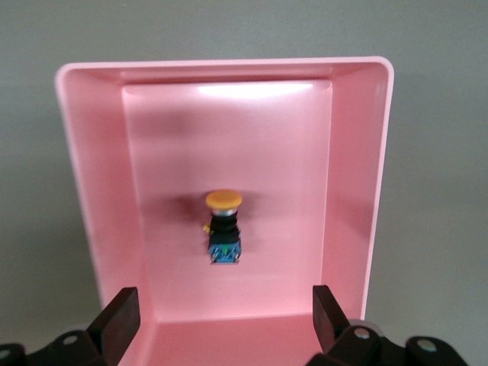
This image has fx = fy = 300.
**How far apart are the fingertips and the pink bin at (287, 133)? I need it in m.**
0.206 metres.

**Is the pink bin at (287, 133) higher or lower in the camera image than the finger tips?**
Higher.

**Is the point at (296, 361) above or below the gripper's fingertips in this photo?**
Below.

